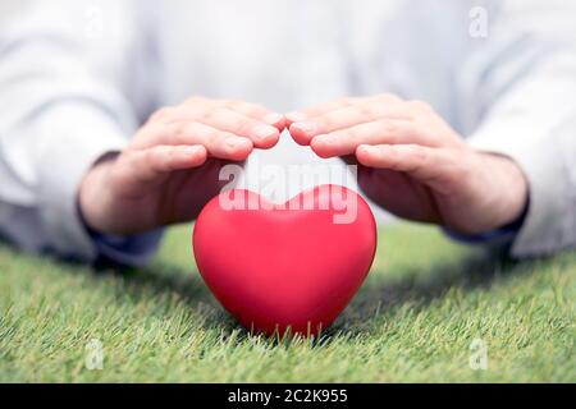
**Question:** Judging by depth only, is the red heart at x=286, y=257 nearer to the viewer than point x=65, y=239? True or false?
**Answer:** true

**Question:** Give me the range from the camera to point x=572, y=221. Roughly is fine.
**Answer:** 857 mm

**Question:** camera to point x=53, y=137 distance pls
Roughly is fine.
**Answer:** 870 mm

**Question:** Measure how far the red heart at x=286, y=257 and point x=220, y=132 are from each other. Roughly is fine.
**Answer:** 90 mm

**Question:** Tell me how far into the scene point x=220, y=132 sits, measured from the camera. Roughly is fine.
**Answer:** 661 mm

